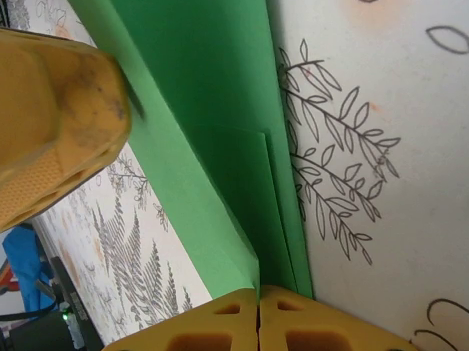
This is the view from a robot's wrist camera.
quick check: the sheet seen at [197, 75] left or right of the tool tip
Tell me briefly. Hmm, left.
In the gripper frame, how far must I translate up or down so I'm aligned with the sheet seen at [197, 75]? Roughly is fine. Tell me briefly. 5 centimetres up relative to the gripper axis.
